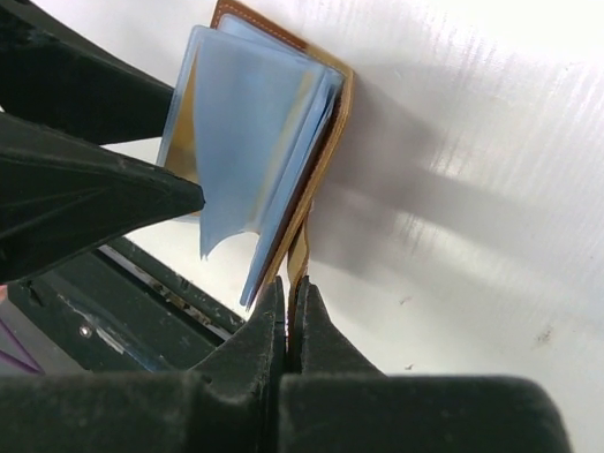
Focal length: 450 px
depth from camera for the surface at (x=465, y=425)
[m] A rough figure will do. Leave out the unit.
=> 0.03
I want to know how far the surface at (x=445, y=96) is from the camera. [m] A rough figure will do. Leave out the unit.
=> 0.18
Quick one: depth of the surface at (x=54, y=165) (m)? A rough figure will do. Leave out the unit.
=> 0.14
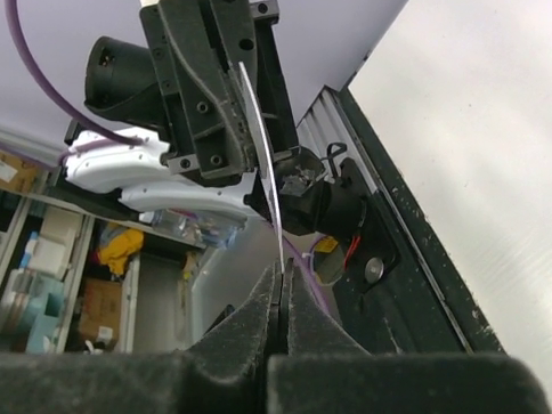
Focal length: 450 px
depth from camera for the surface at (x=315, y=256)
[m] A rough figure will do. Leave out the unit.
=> 0.63
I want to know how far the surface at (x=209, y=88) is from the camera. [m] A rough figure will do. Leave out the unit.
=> 0.22
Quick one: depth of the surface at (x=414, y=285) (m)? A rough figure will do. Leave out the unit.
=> 0.45
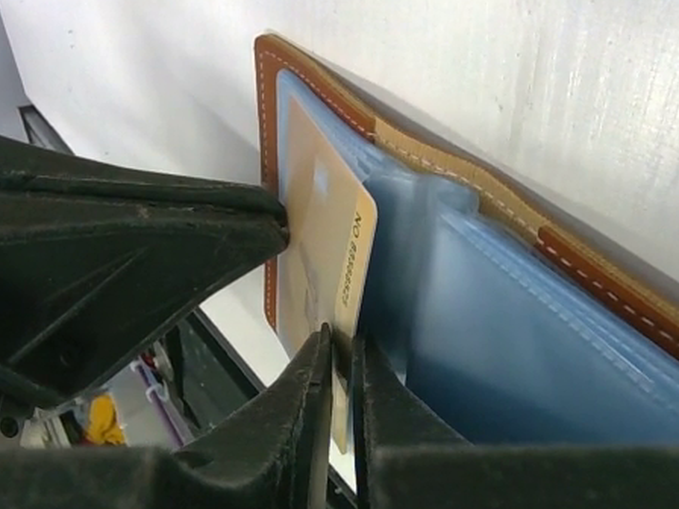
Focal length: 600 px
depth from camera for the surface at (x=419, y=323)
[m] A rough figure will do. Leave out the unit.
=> 0.12
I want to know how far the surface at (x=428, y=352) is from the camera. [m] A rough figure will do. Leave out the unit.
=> 0.12
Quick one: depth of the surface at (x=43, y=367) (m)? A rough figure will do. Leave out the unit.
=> 0.17
